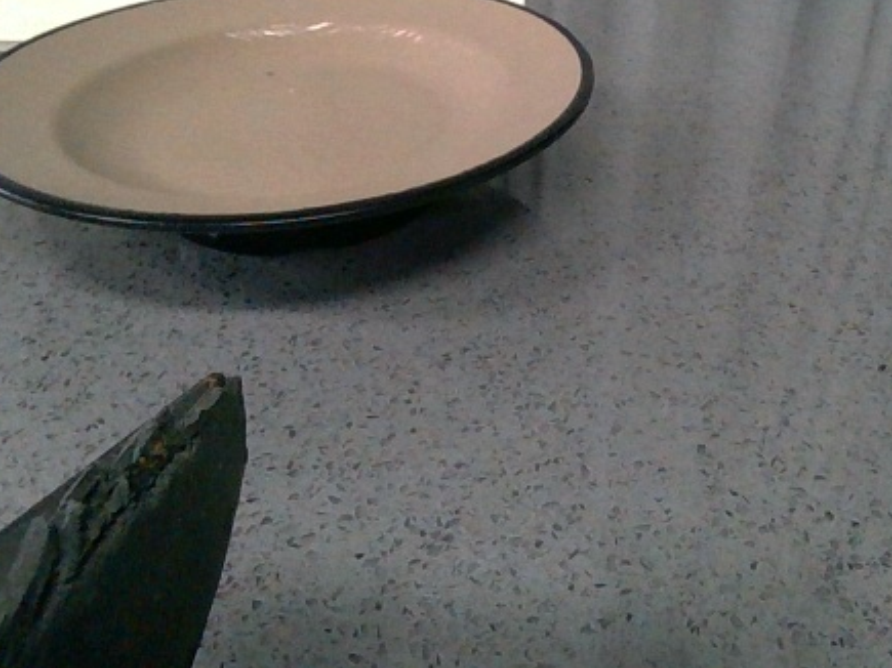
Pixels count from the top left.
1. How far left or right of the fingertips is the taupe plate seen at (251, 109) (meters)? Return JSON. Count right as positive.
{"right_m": -0.111}
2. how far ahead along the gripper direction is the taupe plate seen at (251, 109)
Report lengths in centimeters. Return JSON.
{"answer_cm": 24.3}
